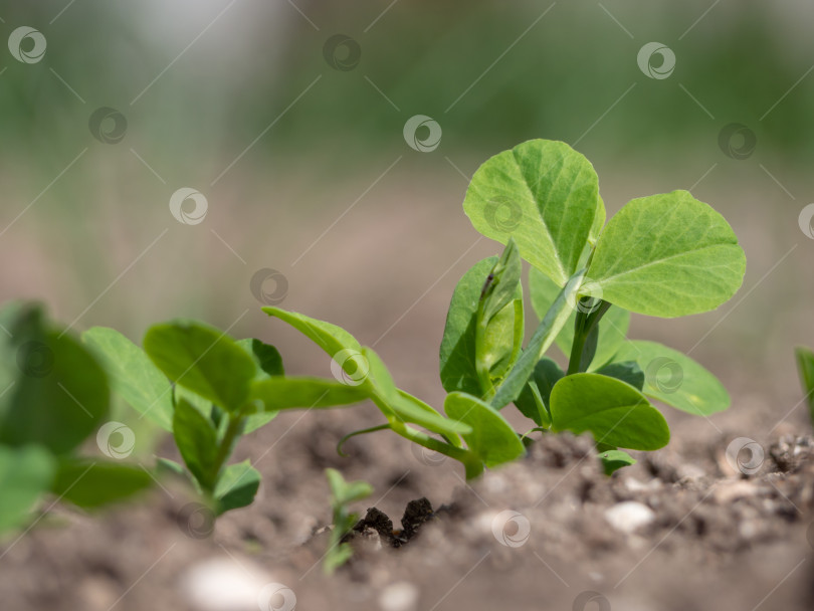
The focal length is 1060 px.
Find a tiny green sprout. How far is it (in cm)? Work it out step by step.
Position in the image: (195, 399)
Edge pixels: (98, 327), (259, 483)
Size in pixels = √((259 - 98)² + (483 - 327)²) = 224 px
Physical size ≈ 3.7 cm
Distance from the camera = focal length × physical size / size in pixels = 1060 × 3.7 / 224 = 17.5 cm
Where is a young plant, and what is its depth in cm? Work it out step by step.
Position in the image: (569, 313)
Edge pixels: (291, 405), (734, 236)
Size in pixels = √((734 - 291)² + (405 - 236)²) = 474 px
Physical size ≈ 8.7 cm
Distance from the camera = focal length × physical size / size in pixels = 1060 × 8.7 / 474 = 19.5 cm
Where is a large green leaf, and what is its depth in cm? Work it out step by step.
Position in the image: (668, 257)
Edge pixels: (592, 259), (745, 257)
Size in pixels = √((745 - 592)² + (259 - 257)²) = 153 px
Physical size ≈ 2.8 cm
Distance from the camera = focal length × physical size / size in pixels = 1060 × 2.8 / 153 = 19.4 cm
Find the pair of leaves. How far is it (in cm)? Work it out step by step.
Position in the image: (624, 250)
Edge pixels: (473, 180), (739, 286)
Size in pixels = √((739 - 473)² + (286 - 180)²) = 286 px
Physical size ≈ 5.3 cm
Distance from the camera = focal length × physical size / size in pixels = 1060 × 5.3 / 286 = 19.6 cm
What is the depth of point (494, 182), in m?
0.203
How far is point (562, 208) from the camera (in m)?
0.201
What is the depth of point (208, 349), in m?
0.165
